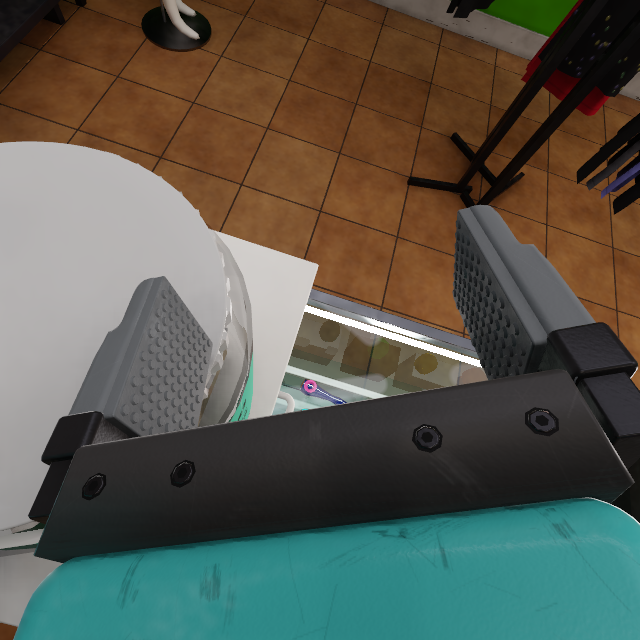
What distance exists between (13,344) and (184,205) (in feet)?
0.311

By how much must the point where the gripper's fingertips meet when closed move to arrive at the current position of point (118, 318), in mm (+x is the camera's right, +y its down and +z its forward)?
(-86, 11, 30)

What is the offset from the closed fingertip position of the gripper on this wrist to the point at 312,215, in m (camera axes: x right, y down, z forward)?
(-0.036, -0.501, 1.688)

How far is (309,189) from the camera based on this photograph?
6.145ft

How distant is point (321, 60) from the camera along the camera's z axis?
2.238 metres

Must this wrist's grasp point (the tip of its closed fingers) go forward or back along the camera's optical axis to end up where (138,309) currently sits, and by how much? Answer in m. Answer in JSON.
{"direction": "back", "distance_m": 0.018}

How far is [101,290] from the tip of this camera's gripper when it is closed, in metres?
0.101

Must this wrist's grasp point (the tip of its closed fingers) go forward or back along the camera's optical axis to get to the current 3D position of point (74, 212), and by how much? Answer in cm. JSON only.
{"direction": "forward", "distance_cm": 4.4}

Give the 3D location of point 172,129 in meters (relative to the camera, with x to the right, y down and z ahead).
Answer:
(-0.742, -0.958, 1.863)

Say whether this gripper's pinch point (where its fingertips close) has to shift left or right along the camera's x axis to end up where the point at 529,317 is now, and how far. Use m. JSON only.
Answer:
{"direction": "right", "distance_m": 0.046}

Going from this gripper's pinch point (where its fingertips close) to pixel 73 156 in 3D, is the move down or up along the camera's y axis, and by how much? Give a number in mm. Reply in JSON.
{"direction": "up", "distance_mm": 70}

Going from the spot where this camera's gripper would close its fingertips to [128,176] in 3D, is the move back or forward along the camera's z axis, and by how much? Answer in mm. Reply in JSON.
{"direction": "forward", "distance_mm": 56}

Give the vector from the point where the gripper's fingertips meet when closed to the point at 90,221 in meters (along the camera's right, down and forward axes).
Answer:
(-0.107, -0.035, 0.044)

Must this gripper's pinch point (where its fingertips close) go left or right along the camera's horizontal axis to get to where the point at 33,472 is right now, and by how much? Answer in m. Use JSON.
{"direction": "left", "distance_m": 0.103}

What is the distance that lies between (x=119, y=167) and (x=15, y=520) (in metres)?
0.159

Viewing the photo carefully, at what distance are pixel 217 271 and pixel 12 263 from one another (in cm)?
8.7

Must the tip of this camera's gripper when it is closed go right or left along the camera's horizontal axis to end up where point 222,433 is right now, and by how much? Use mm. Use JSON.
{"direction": "left", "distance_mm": 17}

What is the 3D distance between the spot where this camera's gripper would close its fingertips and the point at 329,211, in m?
1.794

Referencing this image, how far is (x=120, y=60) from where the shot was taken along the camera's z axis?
1.968 meters

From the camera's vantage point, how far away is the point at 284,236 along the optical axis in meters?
1.748
